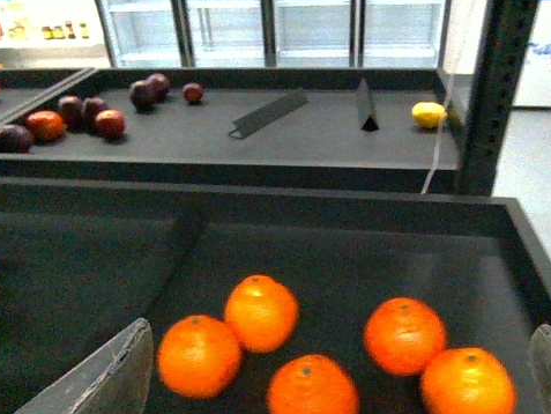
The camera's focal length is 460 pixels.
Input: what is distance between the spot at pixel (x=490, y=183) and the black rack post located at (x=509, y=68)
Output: 20.7 centimetres
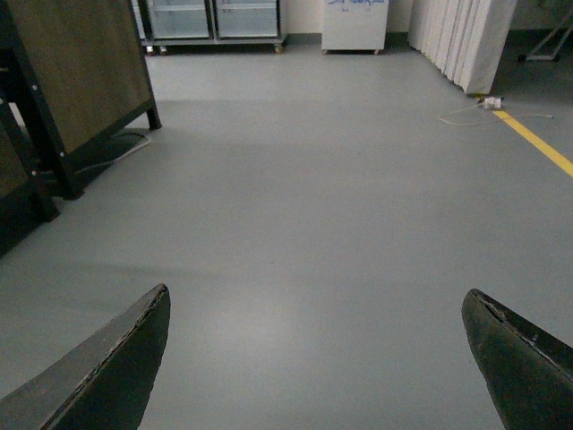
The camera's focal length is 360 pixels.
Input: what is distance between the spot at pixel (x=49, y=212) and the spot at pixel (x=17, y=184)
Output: 12.8 centimetres
